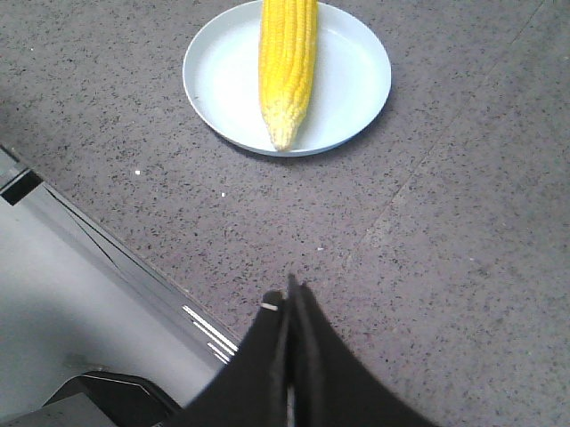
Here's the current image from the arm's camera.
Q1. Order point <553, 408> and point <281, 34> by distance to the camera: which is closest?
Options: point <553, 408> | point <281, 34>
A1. point <553, 408>

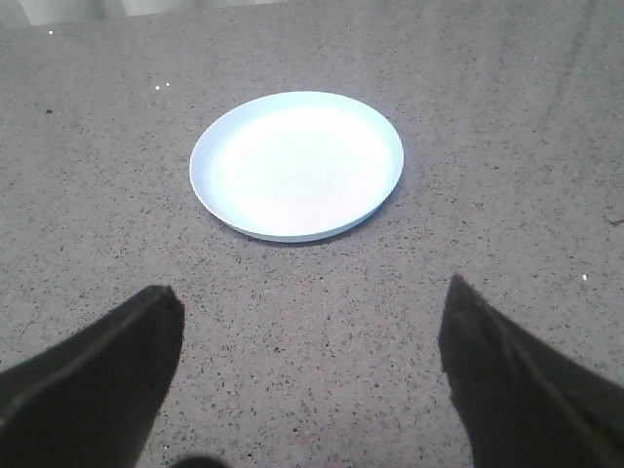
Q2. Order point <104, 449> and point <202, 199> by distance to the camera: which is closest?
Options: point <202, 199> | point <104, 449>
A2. point <104, 449>

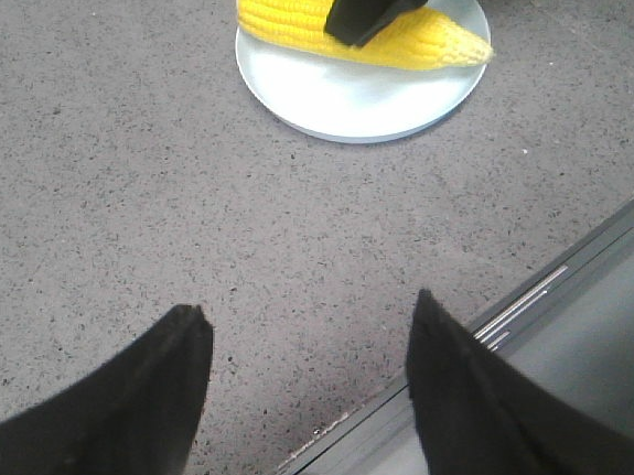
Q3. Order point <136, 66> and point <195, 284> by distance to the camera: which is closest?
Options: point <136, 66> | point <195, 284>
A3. point <195, 284>

